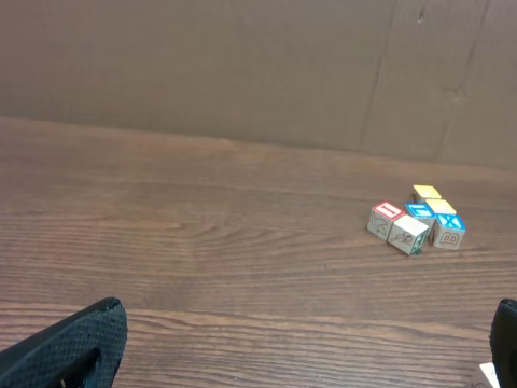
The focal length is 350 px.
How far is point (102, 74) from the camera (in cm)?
54.6
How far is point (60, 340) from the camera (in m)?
0.068
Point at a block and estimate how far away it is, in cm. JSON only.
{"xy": [387, 213], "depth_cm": 40.5}
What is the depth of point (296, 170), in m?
0.536
